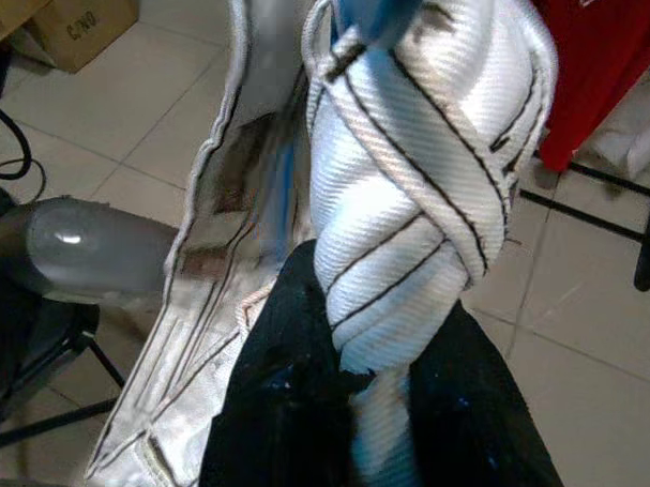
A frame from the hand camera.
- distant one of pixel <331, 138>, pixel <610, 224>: Pixel <610, 224>
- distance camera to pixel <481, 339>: 6.3 cm
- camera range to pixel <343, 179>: 6.0 cm
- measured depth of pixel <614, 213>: 99.9 cm
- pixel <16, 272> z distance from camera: 38.4 cm
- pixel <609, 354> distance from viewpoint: 86.5 cm
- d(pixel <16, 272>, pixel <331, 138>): 42.8 cm
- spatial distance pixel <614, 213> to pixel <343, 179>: 116.2 cm
